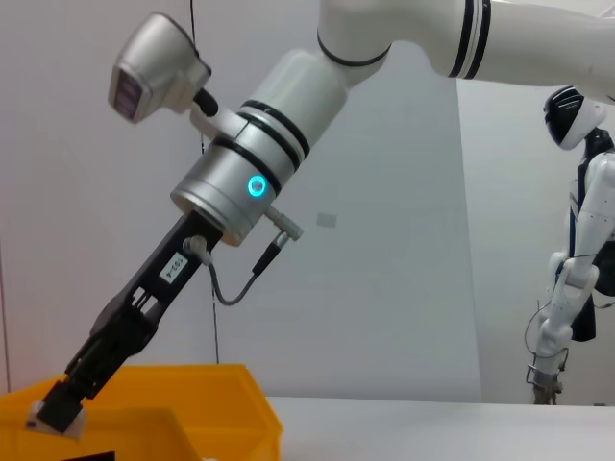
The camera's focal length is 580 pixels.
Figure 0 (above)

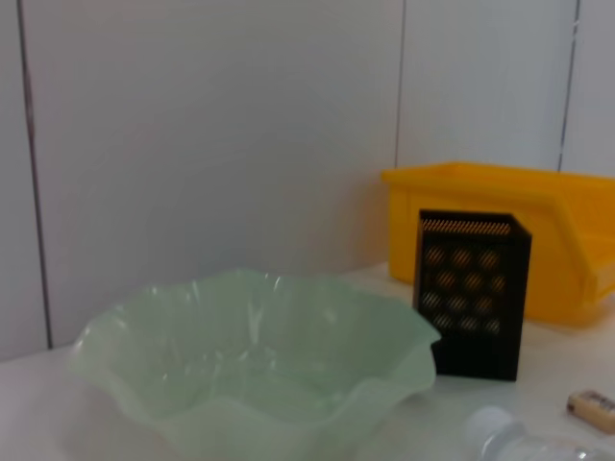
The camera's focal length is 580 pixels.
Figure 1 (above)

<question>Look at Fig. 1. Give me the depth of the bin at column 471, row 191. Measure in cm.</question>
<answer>54.0</answer>
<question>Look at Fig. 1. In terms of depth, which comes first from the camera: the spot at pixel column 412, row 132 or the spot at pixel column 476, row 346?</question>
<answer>spot at pixel column 476, row 346</answer>
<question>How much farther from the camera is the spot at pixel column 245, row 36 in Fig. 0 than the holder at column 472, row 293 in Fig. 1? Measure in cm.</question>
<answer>51.5</answer>
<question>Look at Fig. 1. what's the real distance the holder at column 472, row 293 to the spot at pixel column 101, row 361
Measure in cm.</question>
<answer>24.8</answer>
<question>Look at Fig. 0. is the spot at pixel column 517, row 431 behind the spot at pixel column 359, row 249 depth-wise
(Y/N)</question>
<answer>N</answer>
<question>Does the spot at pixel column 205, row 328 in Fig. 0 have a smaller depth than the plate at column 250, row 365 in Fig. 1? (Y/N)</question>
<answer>N</answer>
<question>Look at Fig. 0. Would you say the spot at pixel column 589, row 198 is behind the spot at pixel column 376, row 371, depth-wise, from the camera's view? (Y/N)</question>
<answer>Y</answer>
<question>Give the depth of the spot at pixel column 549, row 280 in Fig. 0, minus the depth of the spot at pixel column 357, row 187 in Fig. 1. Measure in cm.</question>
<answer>124.5</answer>
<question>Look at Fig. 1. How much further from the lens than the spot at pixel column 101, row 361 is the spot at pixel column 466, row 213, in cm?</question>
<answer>11.2</answer>
